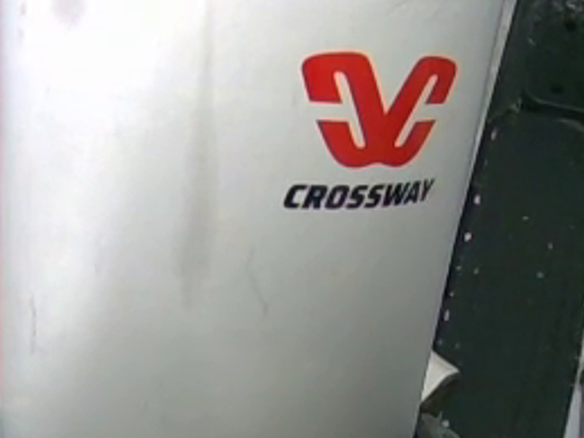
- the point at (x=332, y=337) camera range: 10.2 cm.
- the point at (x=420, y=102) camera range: 9.9 cm.
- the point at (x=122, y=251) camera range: 9.6 cm.
